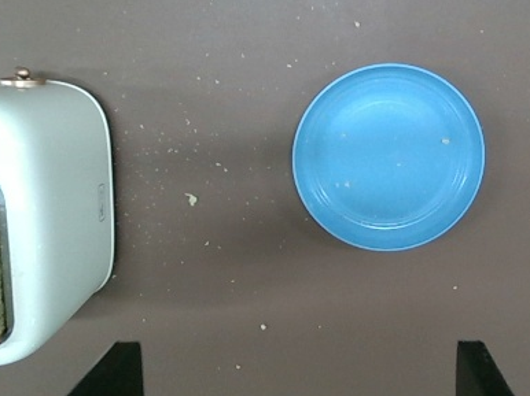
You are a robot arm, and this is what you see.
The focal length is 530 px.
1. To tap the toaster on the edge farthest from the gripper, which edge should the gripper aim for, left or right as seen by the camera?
Left.
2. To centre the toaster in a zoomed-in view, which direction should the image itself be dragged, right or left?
Right.
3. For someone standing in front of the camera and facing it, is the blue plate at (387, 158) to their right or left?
Left.
